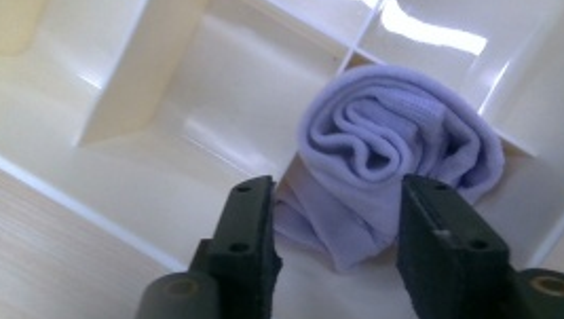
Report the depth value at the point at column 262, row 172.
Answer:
Its depth is about 182 millimeters.
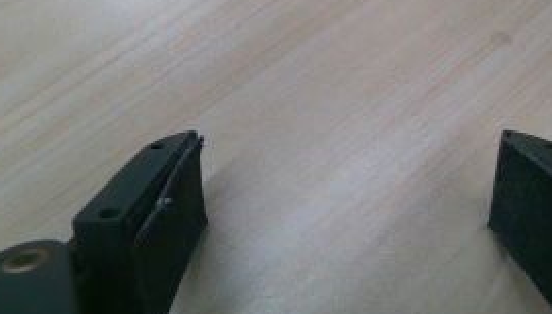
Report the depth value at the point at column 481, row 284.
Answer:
Its depth is about 97 millimeters.
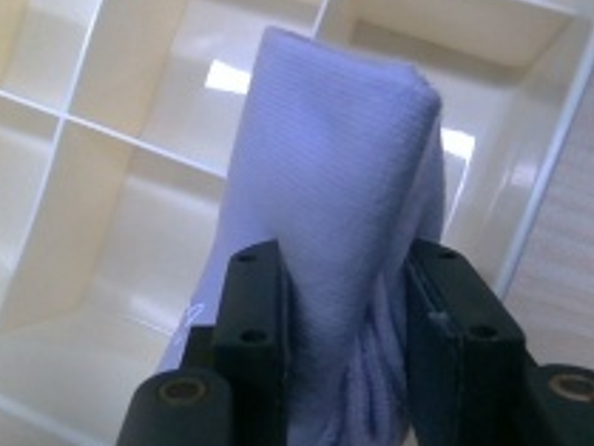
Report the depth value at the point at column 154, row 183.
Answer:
Its depth is about 217 millimeters.
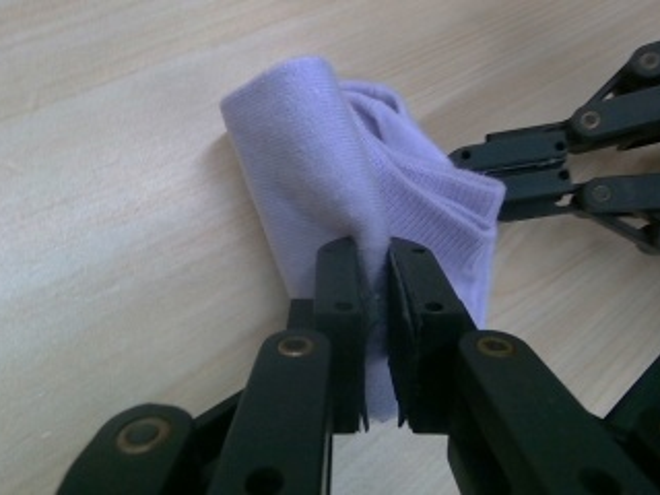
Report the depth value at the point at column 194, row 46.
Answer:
Its depth is about 137 millimeters.
